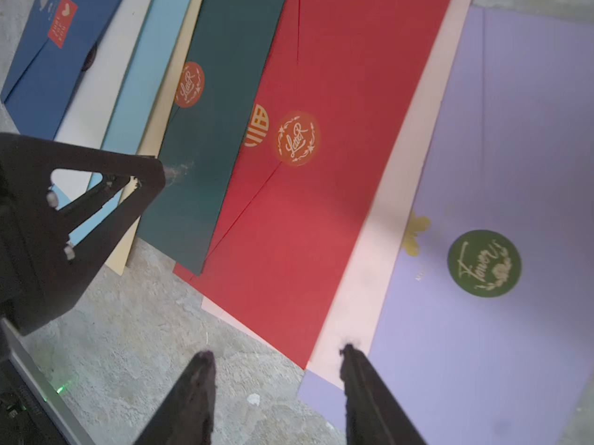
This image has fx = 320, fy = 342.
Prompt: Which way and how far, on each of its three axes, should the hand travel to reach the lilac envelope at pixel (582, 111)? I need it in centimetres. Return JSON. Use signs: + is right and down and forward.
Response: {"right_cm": 13.8, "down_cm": -5.2, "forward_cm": 8.0}

